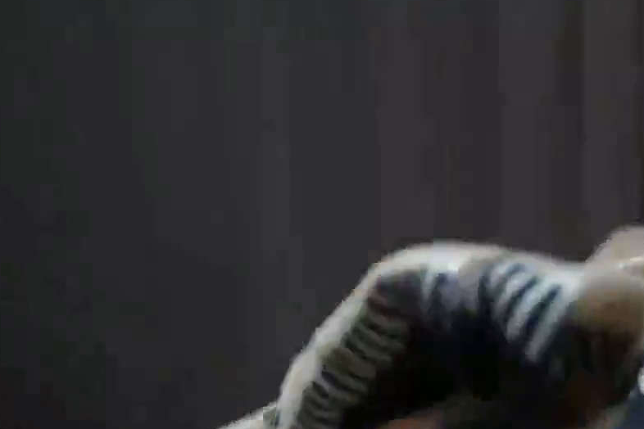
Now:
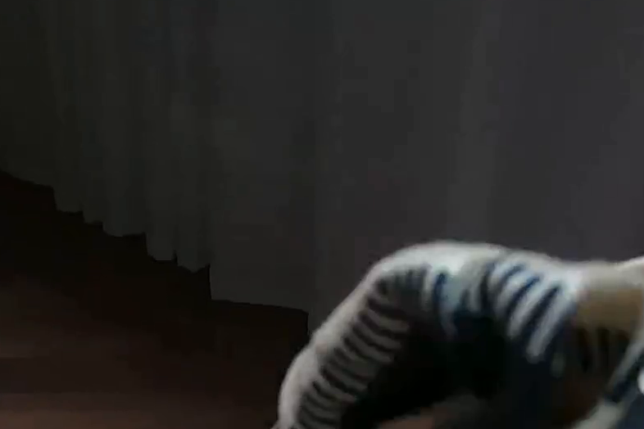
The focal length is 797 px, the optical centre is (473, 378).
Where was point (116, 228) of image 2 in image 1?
out of view
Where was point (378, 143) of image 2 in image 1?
[237, 331]
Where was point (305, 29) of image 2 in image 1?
[159, 249]
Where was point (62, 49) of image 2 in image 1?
out of view
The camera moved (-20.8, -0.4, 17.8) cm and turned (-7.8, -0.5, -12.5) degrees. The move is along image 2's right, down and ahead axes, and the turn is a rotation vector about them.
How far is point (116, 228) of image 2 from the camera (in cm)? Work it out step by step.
In image 1: out of view, so can't triangulate
Depth: about 160.5 cm
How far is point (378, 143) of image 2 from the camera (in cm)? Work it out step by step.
In image 1: (237, 331)
Lens distortion: small
With the camera's turn undone = (237, 331) rotated by (7.8, 0.5, 12.5) degrees = (267, 171)
Disparity in x = 267 - 378 = -111 px
Pixels from centre = 267 - 473 = -206 px
Depth = (focal length * move right - pixels from centre * move ahead) / disparity = (797 * (-20.8) - (-206) * 17.8) / (-111) = (-16577.6 - (-3666.8)) / (-111) = -12910.8 / (-111) = 116.3 cm
